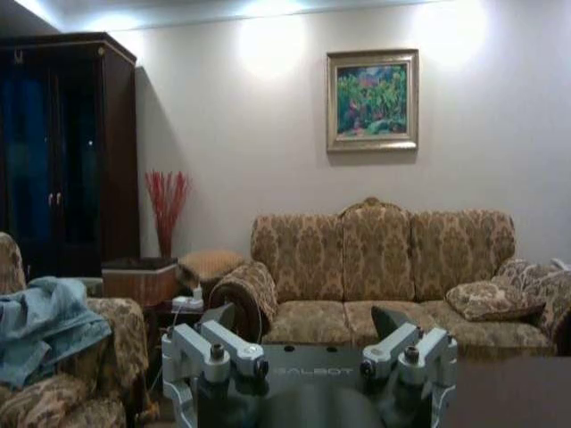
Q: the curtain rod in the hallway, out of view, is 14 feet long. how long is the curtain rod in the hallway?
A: the curtain rod is 14 feet long.
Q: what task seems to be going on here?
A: unclear, the grippers look idle
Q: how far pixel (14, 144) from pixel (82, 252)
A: 0.91 m
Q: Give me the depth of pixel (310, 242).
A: 2.33 m
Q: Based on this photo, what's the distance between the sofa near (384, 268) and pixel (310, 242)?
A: 0.59 m
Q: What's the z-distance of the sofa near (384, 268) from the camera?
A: 2.24 m
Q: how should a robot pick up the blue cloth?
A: pinch a loose fold and lift gently
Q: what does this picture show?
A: a living room with patterned seating, a framed painting on the wall and a dark cabinet, with two robot grippers in the foreground.
